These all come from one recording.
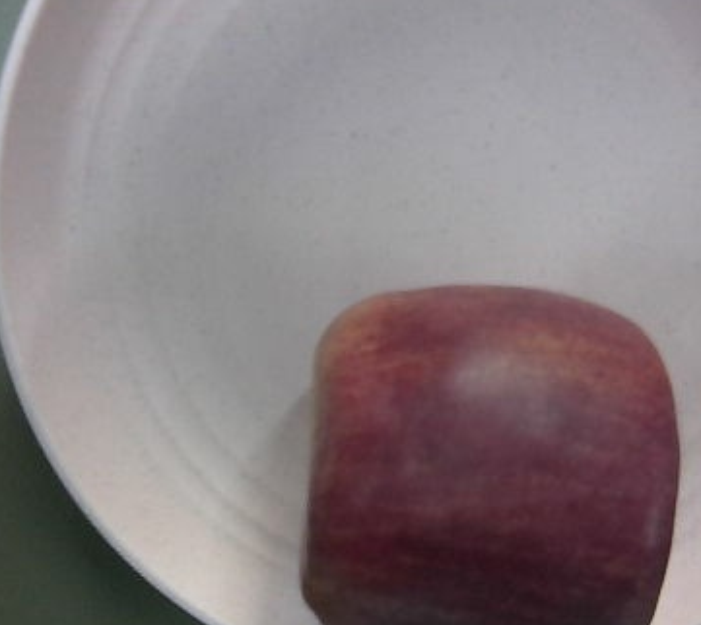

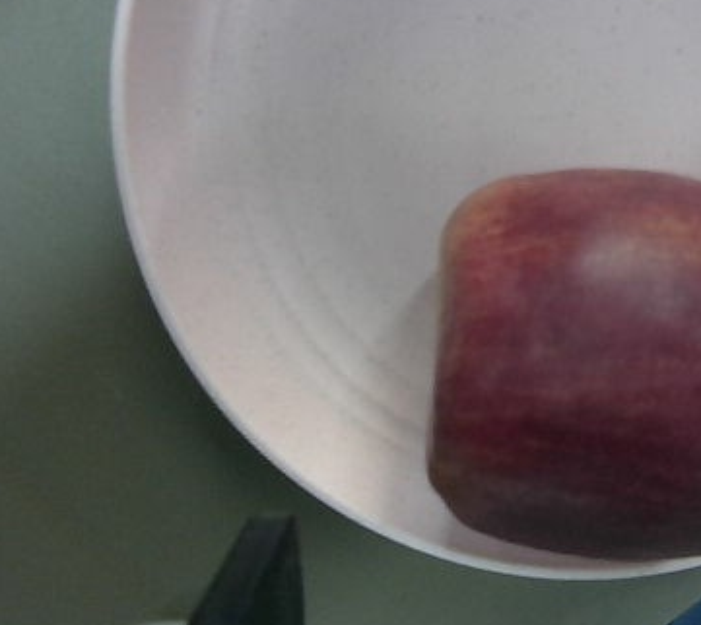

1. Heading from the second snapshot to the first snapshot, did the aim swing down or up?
Up
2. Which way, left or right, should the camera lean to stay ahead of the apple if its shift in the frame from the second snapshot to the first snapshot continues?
Left
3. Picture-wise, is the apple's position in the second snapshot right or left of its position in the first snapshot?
Right
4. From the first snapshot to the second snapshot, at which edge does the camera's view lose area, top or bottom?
Top
